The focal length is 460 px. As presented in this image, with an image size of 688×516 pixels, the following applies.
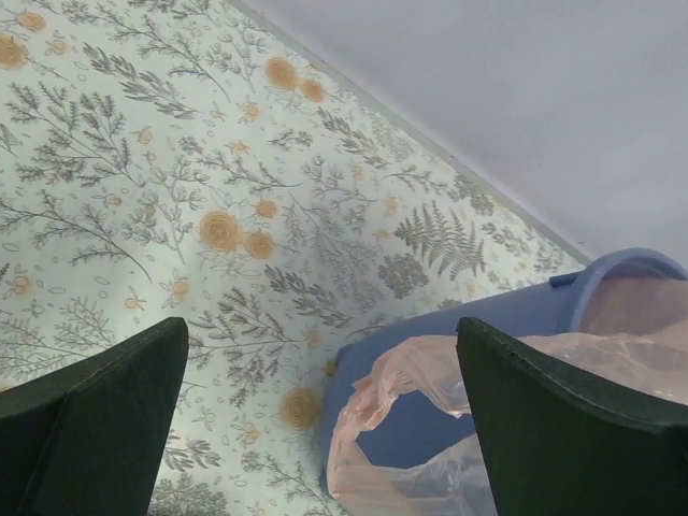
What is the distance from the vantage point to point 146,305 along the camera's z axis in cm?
37.8

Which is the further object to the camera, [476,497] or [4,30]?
[4,30]

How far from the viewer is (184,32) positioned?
45.6 centimetres

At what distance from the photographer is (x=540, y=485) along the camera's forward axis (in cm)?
9.3

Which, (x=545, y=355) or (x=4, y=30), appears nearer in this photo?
(x=545, y=355)

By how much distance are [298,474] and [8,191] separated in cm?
33.7

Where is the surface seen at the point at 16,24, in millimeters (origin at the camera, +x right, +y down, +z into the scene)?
(-271, -193, 372)

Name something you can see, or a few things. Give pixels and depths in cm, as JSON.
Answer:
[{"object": "bin", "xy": [518, 316], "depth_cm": 27.6}]

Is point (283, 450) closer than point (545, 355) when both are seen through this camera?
No

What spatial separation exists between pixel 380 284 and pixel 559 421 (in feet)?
1.428

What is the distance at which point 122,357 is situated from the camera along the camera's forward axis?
10.3 centimetres

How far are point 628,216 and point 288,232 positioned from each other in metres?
0.516

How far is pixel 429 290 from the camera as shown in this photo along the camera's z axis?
1.839ft

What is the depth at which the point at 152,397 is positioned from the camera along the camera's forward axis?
0.383 feet

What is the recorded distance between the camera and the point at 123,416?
0.329ft

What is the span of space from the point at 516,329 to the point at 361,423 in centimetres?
11.2

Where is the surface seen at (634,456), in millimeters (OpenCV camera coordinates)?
(41, 28, 65)

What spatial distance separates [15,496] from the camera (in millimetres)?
66
